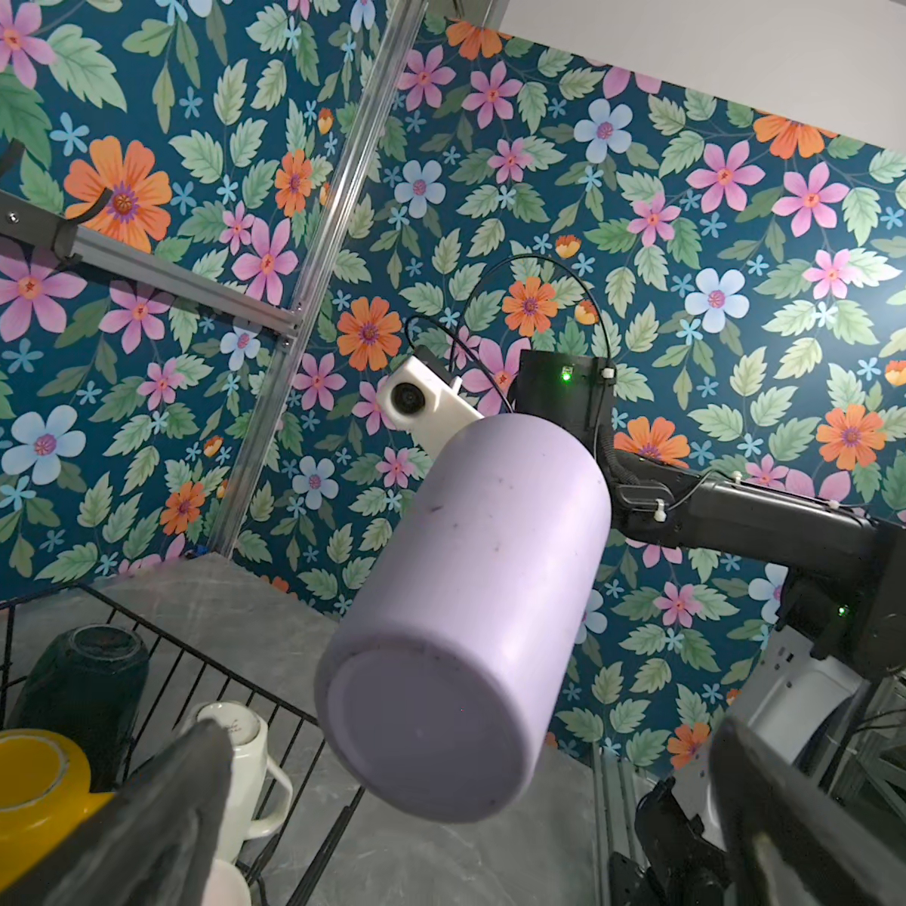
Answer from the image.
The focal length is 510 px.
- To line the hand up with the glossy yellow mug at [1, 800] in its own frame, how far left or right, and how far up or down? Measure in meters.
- Left by 0.264 m; down by 0.198 m.
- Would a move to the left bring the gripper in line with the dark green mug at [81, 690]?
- Yep.
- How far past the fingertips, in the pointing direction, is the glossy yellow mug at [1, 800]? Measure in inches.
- Around 4.2 in.
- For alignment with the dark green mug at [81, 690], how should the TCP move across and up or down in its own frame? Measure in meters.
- Left by 0.282 m; down by 0.214 m.
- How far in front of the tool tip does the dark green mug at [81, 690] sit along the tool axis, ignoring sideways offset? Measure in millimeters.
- Around 189 mm.
